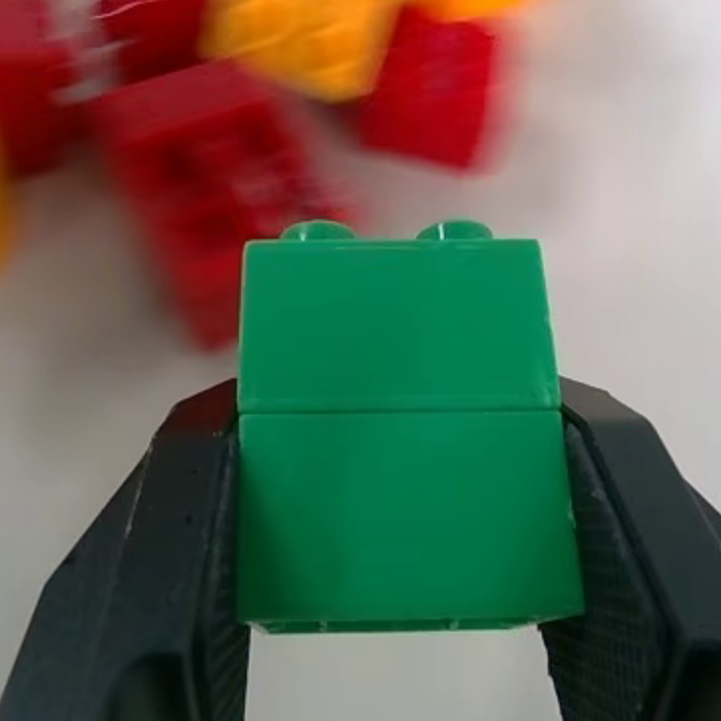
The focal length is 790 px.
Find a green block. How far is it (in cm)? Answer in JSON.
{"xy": [397, 445], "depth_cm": 7.7}
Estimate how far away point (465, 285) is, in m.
0.084
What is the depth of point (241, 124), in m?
0.146
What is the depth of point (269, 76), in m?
0.173
